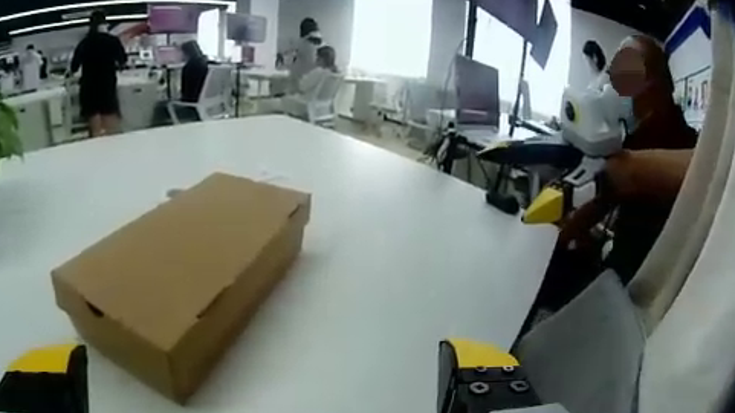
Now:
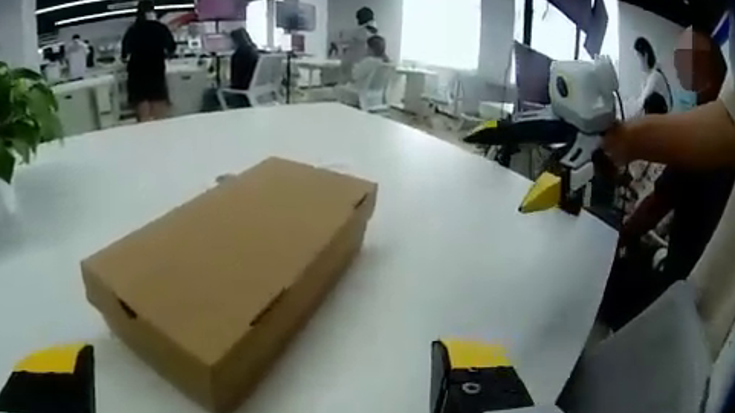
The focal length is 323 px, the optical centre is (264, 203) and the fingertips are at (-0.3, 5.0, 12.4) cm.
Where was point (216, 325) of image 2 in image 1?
[171, 319]
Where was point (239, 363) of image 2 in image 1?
[192, 351]
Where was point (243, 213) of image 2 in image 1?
[190, 225]
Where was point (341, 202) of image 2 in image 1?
[276, 213]
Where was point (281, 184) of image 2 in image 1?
[225, 198]
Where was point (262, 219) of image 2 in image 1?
[206, 230]
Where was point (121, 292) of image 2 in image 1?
[88, 295]
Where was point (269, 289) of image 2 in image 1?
[213, 288]
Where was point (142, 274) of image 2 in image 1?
[105, 280]
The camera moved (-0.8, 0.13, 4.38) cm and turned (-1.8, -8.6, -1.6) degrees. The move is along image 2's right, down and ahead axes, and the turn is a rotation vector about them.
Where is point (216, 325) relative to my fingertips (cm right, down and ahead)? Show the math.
Same point in image 1: (171, 319)
Lens distortion: too large to triangulate
Estimated depth ≈ 19.1 cm
Right of the camera ≈ -3.0 cm
Down from the camera ≈ 7.6 cm
From the fingertips = (right, down, depth) - fingertips = (-3.0, 7.6, 19.1) - (-0.3, 5.0, 12.4) = (-2.7, 2.6, 6.7) cm
Would the fingertips close on that exact spot? no
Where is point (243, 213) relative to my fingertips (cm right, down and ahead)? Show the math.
Same point in image 1: (190, 225)
Lens distortion: small
Corrected for the turn = (190, 225) rotated by (1.8, 8.6, 1.6) degrees = (239, 213)
Disparity in x = 239 - 243 = -4 px, too small to triangulate
Estimated depth ≈ 31.5 cm
Right of the camera = (x - centre x) · depth / focal length = (243 - 264) · 31.5 / 323 = -2.0 cm
Down from the camera = (y - centre y) · depth / focal length = (213 - 203) · 31.5 / 323 = 1.0 cm
From the fingertips = (right, down, depth) - fingertips = (-2.0, 1.0, 31.5) - (-0.3, 5.0, 12.4) = (-1.7, -4.0, 19.1) cm
Would the fingertips close on that exact spot? no
